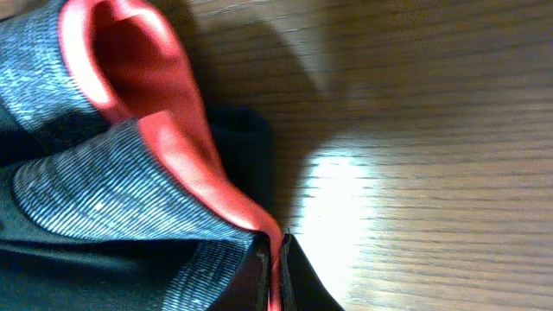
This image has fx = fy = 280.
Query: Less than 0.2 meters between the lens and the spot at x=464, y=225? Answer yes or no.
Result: Yes
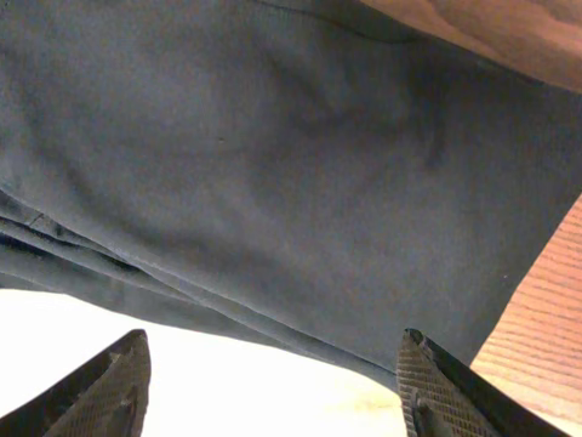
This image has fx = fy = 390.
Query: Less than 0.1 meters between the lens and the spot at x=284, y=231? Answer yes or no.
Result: No
